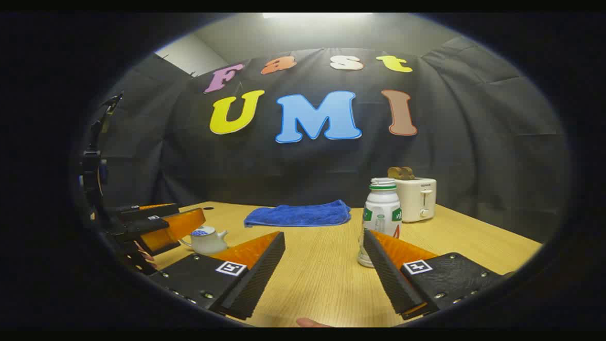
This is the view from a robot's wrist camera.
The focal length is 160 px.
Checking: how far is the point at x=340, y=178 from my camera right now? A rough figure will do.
Estimated at 64 centimeters.

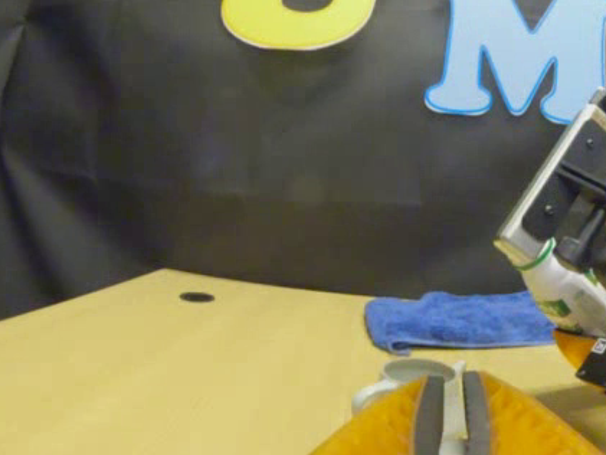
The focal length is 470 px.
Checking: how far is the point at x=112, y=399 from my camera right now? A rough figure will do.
Estimated at 39 centimeters.

